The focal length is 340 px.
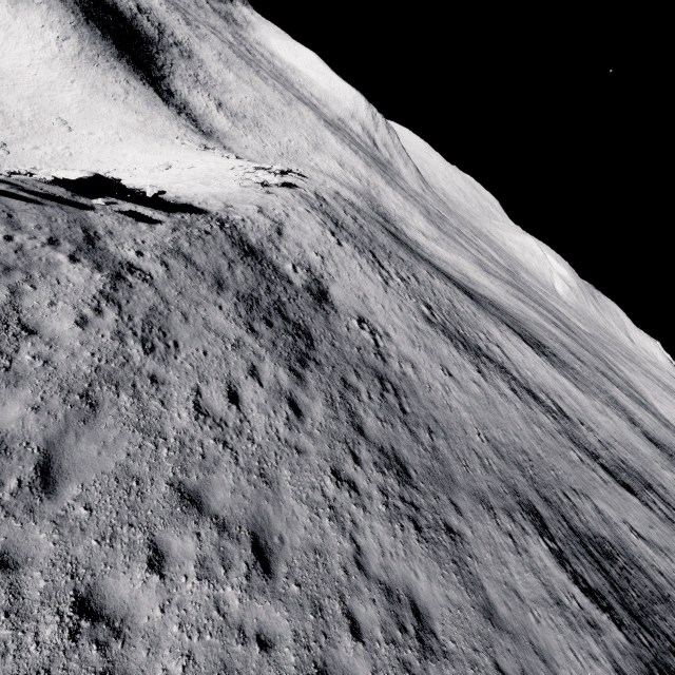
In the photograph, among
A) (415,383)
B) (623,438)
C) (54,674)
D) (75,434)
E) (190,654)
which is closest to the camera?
(54,674)

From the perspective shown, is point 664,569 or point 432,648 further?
point 664,569

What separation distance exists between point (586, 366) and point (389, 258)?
4959cm

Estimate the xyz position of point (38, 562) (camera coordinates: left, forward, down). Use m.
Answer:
(4.41, 4.98, 3.32)

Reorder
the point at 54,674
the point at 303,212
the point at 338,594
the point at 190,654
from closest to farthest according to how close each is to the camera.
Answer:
the point at 54,674, the point at 190,654, the point at 338,594, the point at 303,212

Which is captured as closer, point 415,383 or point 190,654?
point 190,654

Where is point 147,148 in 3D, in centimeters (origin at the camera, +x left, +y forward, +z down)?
(2764, 4900, -2749)

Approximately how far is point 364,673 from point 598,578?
11734 millimetres

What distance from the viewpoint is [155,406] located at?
7.81m

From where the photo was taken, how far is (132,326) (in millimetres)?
9055

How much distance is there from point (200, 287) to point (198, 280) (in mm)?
426

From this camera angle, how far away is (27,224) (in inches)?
392

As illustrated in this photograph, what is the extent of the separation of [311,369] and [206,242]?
739 cm

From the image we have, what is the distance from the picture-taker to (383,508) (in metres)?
9.54

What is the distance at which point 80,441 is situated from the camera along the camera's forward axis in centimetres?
643

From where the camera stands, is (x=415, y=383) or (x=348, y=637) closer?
(x=348, y=637)

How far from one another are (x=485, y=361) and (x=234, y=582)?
77.3ft

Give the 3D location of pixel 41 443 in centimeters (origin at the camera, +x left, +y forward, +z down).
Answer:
(531, 605, 190)

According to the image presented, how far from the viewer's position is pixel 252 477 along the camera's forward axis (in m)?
7.95

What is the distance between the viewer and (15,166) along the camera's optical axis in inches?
1516

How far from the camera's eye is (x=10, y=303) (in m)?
7.66

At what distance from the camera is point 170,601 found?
5488mm

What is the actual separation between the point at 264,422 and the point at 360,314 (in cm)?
1019
